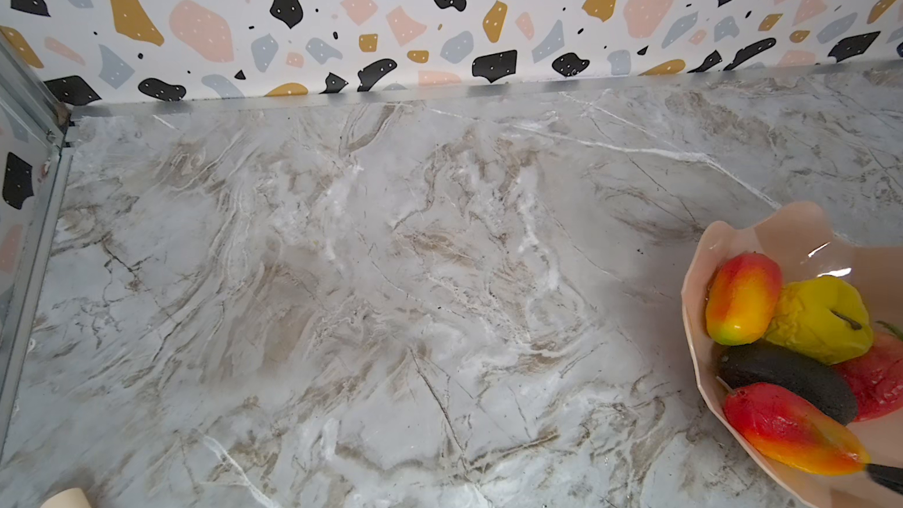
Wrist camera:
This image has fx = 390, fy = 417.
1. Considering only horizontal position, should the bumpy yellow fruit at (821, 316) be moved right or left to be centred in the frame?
Left
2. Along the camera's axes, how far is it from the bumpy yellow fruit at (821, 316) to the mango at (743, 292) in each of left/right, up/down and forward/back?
Left by 0.051 metres, up by 0.018 metres and forward by 0.009 metres
